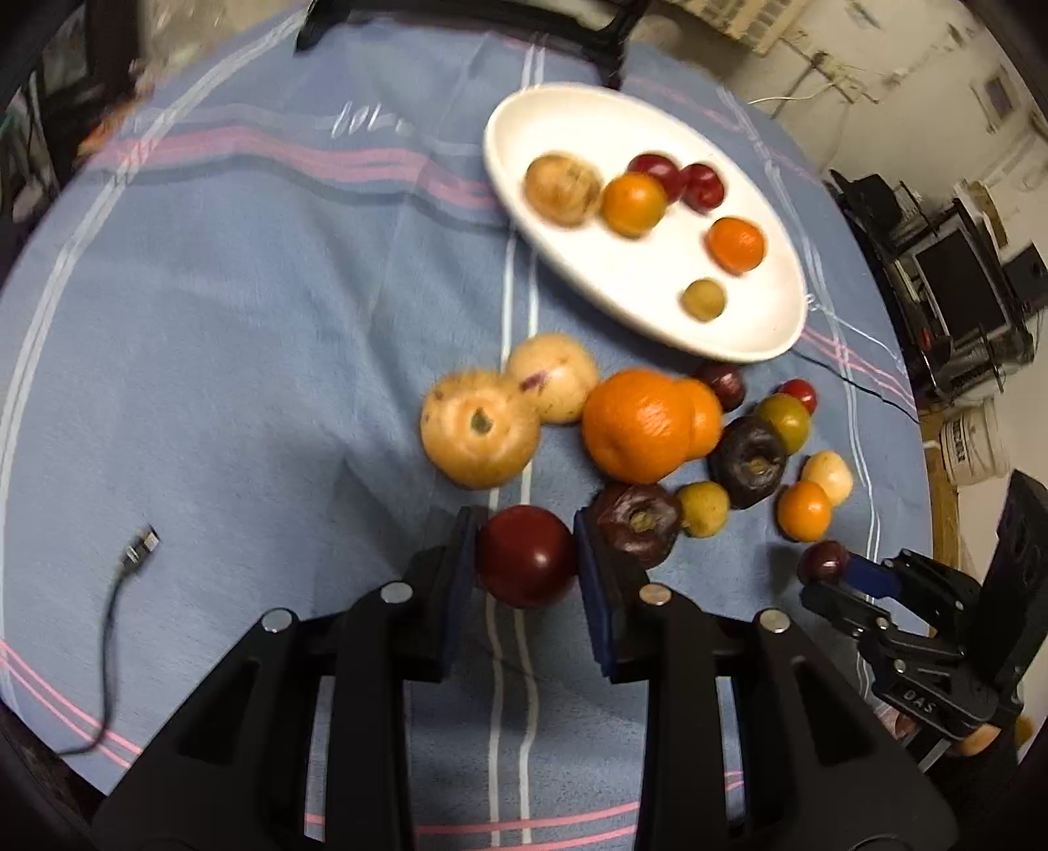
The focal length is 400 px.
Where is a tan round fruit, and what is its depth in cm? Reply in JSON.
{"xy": [478, 423], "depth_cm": 14.4}
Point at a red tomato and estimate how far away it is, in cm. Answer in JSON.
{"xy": [525, 550], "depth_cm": 10.7}
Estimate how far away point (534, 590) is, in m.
0.107
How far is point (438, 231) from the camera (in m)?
0.195
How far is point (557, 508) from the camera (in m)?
0.170
